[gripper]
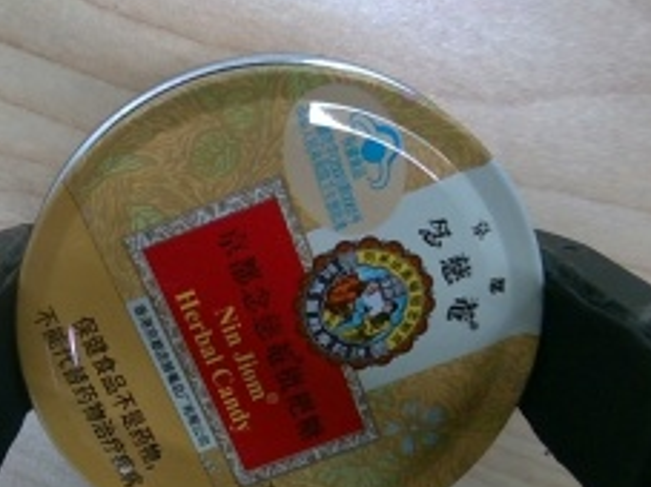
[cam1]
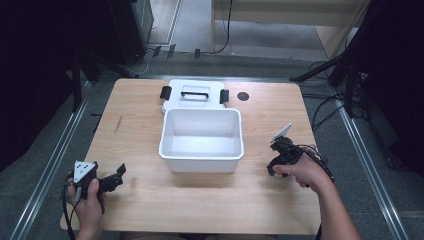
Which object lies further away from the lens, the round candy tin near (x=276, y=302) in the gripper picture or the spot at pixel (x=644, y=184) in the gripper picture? Between the spot at pixel (x=644, y=184) in the gripper picture and the round candy tin near (x=276, y=302) in the gripper picture, the one that lies farther from the camera is the spot at pixel (x=644, y=184) in the gripper picture.
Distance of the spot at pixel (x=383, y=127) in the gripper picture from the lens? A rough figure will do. The camera is separated from the spot at pixel (x=383, y=127) in the gripper picture by 67 millimetres.
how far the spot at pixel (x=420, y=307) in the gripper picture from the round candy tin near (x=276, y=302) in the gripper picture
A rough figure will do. A straight line from the spot at pixel (x=420, y=307) in the gripper picture to the round candy tin near (x=276, y=302) in the gripper picture would be 16 millimetres long.
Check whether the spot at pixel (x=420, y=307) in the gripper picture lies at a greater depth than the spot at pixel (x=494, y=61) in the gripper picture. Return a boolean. False
